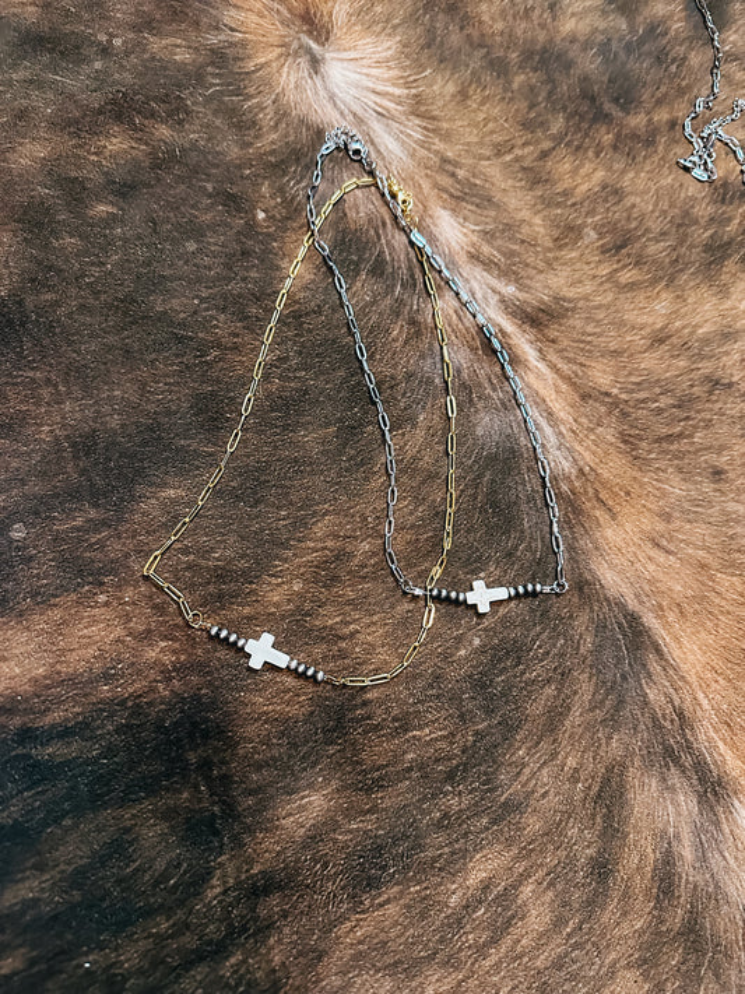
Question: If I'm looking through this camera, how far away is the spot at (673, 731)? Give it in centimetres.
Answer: 40.8 cm

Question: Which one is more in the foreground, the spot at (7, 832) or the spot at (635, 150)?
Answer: the spot at (7, 832)

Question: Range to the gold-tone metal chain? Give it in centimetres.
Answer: 42.3 cm

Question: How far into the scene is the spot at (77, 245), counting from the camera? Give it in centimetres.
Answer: 41.3 cm

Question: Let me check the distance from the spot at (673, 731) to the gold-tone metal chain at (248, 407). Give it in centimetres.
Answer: 20.1 cm

